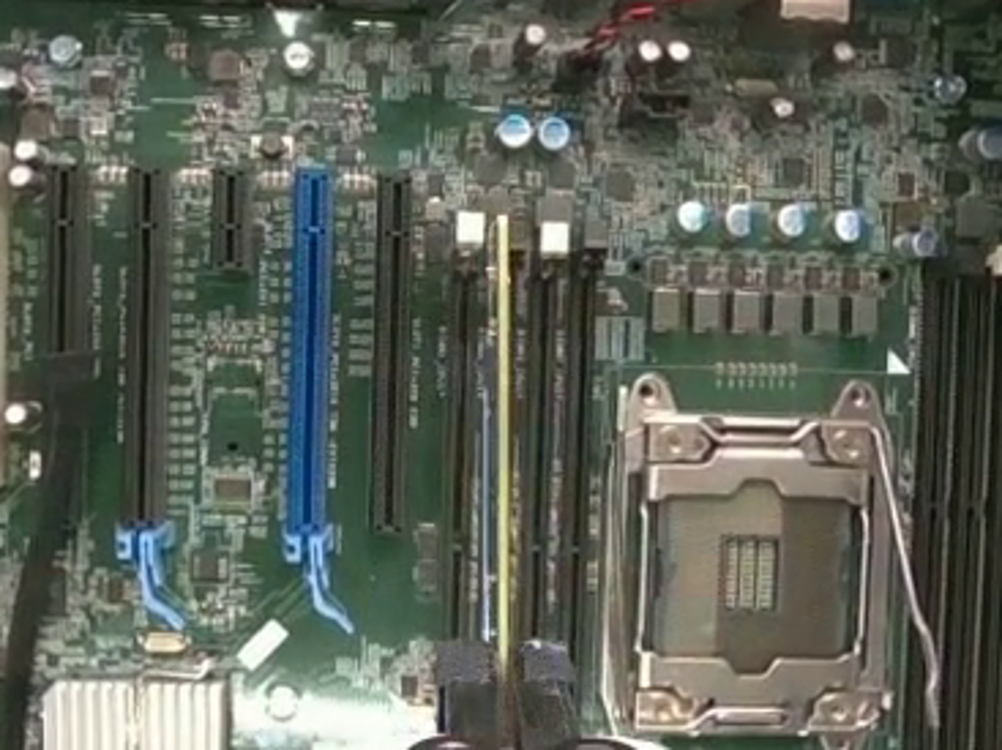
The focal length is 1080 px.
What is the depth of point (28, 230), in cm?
27.0
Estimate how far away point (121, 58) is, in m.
0.271
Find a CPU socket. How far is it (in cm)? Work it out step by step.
Pixel: (749, 568)
Endpoints: (744, 731), (756, 414)
Apparent size = sqrt((756 - 744)^2 + (731 - 414)^2) = 317 px
True size: about 8.3 cm
Depth = focal length * true size / apparent size = 1080 * 8.3 / 317 = 28.3 cm
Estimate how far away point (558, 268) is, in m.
0.269
